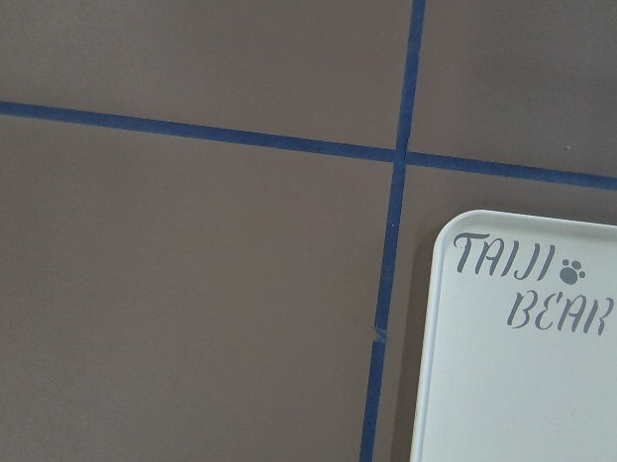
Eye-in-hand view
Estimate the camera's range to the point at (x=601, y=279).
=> Roughly 35.3cm from the viewpoint.
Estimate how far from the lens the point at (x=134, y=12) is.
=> 34.6cm, roughly.
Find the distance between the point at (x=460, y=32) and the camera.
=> About 35.2cm.
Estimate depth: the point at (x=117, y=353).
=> Approximately 34.3cm.
